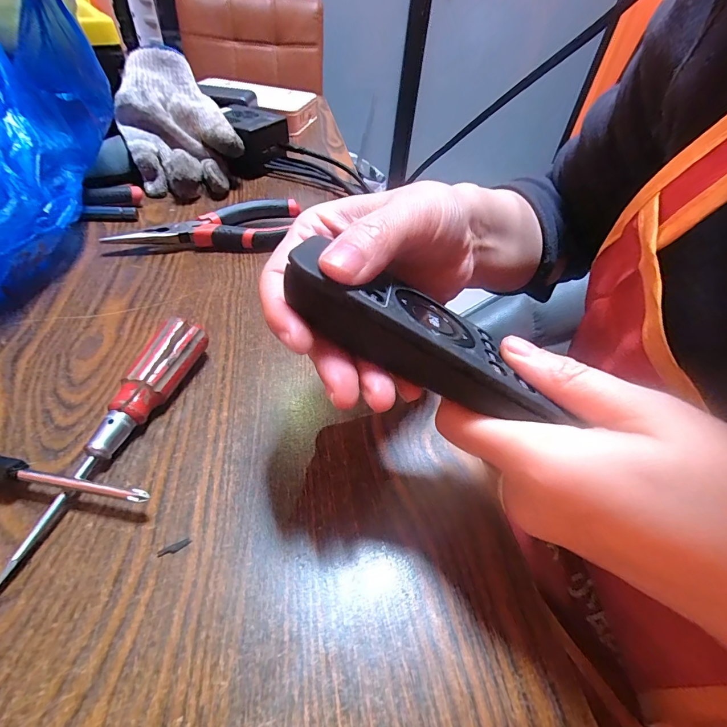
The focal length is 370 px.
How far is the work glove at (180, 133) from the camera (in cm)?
38.0
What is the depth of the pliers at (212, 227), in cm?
31.8
